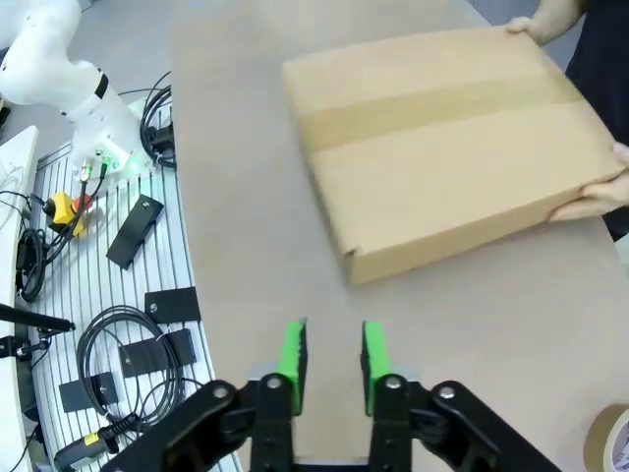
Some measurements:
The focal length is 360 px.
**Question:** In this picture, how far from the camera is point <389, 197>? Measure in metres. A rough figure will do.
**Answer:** I'd estimate 0.31 m.

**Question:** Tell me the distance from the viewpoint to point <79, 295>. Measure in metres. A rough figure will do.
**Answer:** Looks like 0.62 m.

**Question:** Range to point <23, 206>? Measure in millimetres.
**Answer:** The depth is 658 mm.

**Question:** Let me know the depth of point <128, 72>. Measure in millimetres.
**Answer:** About 1865 mm from the camera.

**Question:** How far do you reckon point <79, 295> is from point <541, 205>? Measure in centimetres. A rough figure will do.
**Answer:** approx 80 cm

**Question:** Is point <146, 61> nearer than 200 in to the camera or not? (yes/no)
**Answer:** yes

